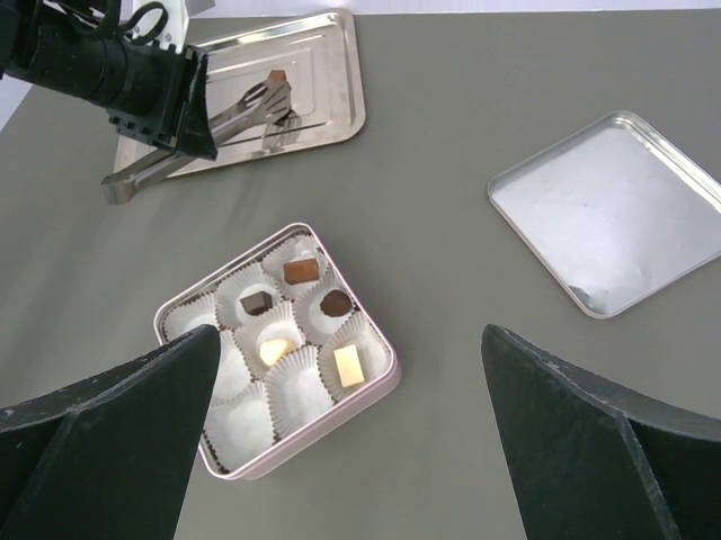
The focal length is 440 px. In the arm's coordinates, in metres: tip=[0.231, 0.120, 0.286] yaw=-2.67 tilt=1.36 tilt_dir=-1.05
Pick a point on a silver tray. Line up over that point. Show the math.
Silver tray: pixel (612, 207)
Going straight down, the gripper lands at: (412, 437)
Offset right in the picture ≈ 0.215 m
Offset up in the picture ≈ 0.215 m
Picture right, in the arm's axes = (cos(yaw), sin(yaw)) = (cos(-2.67), sin(-2.67)) = (-0.891, -0.454)
Picture up, in the arm's axes = (-sin(yaw), cos(yaw)) = (0.454, -0.891)
Move = offset right * picture right + offset up * picture up = 0.215 * (-0.891, -0.454) + 0.215 * (0.454, -0.891) = (-0.094, -0.289) m
Goal = tip + move = (0.231, 0.120) + (-0.094, -0.289) = (0.137, -0.169) m
Distance to move = sqrt((-0.094)^2 + (-0.289)^2) = 0.304 m
Lined up before moving (within 0.02 m)? 0.304 >= 0.02, so no
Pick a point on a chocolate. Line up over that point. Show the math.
Chocolate: pixel (336, 304)
Going straight down, the gripper lands at: (412, 437)
Offset right in the picture ≈ -0.067 m
Offset up in the picture ≈ 0.124 m
Picture right, in the arm's axes = (cos(yaw), sin(yaw)) = (cos(-2.67), sin(-2.67)) = (-0.891, -0.454)
Picture up, in the arm's axes = (-sin(yaw), cos(yaw)) = (0.454, -0.891)
Move = offset right * picture right + offset up * picture up = -0.067 * (-0.891, -0.454) + 0.124 * (0.454, -0.891) = (0.116, -0.080) m
Goal = tip + move = (0.231, 0.120) + (0.116, -0.080) = (0.347, 0.040) m
Distance to move = sqrt(0.116^2 + (-0.080)^2) = 0.141 m
Lined up before moving (within 0.02 m)? 0.141 >= 0.02, so no
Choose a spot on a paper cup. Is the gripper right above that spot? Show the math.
Paper cup: pixel (249, 281)
Going straight down, the gripper lands at: (412, 437)
Offset right in the picture ≈ -0.158 m
Offset up in the picture ≈ 0.152 m
Picture right, in the arm's axes = (cos(yaw), sin(yaw)) = (cos(-2.67), sin(-2.67)) = (-0.891, -0.454)
Picture up, in the arm's axes = (-sin(yaw), cos(yaw)) = (0.454, -0.891)
Move = offset right * picture right + offset up * picture up = -0.158 * (-0.891, -0.454) + 0.152 * (0.454, -0.891) = (0.210, -0.064) m
Goal = tip + move = (0.231, 0.120) + (0.210, -0.064) = (0.441, 0.056) m
Distance to move = sqrt(0.210^2 + (-0.064)^2) = 0.220 m
Lined up (within 0.02 m)? 0.220 >= 0.02, so no
